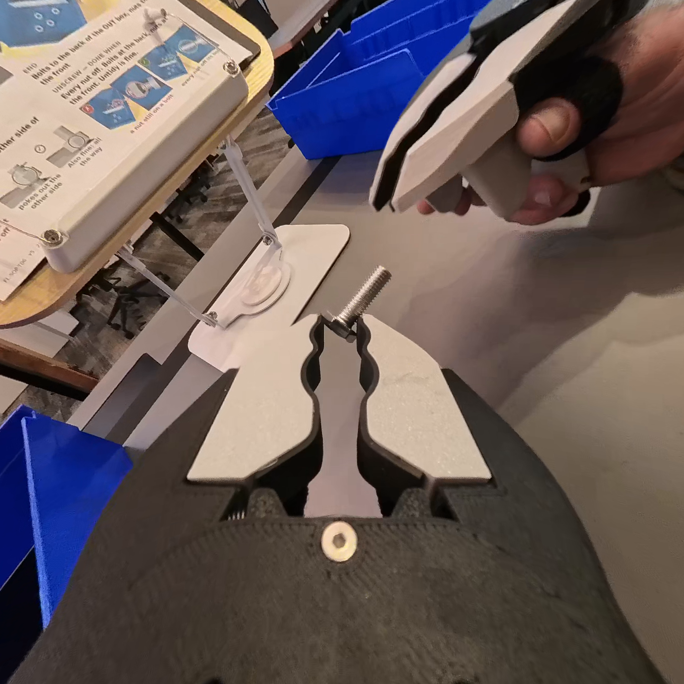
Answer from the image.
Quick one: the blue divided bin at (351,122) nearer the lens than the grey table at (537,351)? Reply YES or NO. NO
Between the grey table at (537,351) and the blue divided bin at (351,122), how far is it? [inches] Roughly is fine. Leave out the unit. 16
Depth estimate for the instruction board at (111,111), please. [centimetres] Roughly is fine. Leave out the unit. 22
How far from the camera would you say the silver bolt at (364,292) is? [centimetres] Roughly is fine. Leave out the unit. 13
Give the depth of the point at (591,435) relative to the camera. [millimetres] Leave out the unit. 151
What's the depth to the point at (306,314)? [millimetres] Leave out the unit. 310
